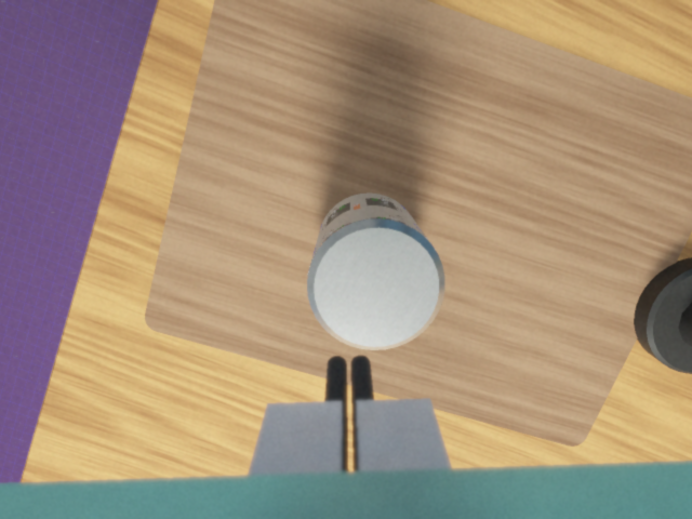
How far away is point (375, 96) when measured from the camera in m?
0.330

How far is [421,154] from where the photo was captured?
34.0 cm

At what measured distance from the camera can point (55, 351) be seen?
1330 millimetres

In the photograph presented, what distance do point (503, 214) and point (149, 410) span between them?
32.2 cm

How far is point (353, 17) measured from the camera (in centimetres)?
31.7

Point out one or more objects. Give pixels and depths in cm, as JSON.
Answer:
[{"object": "can", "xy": [374, 275], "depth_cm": 24.9}]

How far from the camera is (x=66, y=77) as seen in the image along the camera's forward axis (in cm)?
114.3

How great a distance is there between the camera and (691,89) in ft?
1.078

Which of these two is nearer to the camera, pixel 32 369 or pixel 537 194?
pixel 537 194

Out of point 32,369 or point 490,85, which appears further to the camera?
point 32,369

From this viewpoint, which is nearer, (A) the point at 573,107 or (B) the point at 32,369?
(A) the point at 573,107

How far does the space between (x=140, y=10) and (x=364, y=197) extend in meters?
1.059

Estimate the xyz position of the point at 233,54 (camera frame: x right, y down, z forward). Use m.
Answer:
(-0.076, -0.138, 0.324)

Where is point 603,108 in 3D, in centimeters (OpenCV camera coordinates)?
(18.2, -10.6, 33.1)

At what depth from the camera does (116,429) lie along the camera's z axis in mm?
402

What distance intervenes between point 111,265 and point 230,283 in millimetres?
90

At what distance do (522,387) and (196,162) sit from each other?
1.015 feet

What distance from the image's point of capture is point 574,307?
370 mm
